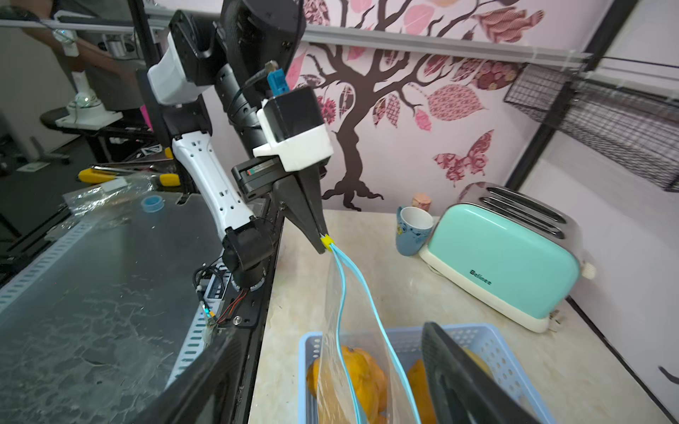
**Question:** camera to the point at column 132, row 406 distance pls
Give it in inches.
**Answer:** 14in

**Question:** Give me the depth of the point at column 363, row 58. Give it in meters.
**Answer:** 0.58m

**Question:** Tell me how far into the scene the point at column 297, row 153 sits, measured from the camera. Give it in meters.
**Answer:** 0.16m

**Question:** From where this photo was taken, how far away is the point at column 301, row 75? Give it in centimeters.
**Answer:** 60cm

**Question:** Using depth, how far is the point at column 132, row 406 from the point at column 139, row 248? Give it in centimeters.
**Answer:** 32cm

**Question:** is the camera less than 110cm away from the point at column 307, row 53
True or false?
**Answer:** True

